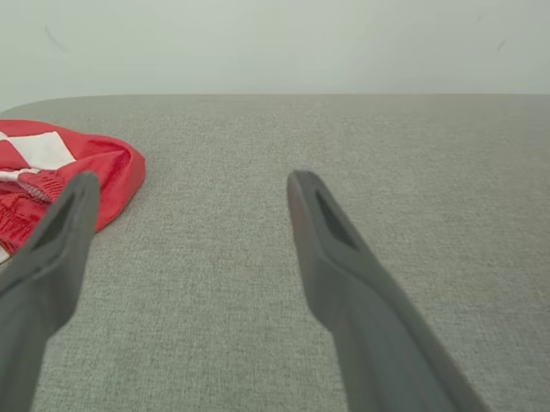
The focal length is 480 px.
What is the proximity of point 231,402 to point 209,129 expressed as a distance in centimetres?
24.4

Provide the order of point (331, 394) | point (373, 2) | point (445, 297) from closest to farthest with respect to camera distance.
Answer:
point (331, 394)
point (445, 297)
point (373, 2)

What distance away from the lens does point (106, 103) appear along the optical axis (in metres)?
0.471

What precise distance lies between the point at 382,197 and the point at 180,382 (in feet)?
0.570

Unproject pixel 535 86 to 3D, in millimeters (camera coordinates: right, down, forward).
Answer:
(332, -155, 661)

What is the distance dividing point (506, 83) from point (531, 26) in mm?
74

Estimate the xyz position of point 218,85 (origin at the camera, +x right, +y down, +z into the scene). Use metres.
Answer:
(-0.077, -0.165, 0.639)

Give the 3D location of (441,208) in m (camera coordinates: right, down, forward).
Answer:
(0.100, 0.001, 0.311)

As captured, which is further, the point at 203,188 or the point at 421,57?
the point at 421,57

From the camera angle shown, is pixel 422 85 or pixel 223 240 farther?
pixel 422 85

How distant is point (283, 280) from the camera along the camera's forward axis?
10.27 inches

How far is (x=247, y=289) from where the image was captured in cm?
25.6

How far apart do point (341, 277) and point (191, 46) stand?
1.902 ft

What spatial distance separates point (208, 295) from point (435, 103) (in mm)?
307

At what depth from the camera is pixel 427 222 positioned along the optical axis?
30.0cm

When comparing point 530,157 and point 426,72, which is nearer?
point 530,157

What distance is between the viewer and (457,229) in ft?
0.975

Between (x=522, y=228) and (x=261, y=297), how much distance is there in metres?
0.159

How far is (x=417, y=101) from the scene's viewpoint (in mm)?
462

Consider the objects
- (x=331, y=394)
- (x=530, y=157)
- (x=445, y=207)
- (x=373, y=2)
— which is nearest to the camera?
(x=331, y=394)

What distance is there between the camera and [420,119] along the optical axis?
42.0cm

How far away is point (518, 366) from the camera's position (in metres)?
0.232

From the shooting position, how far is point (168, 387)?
21.4cm
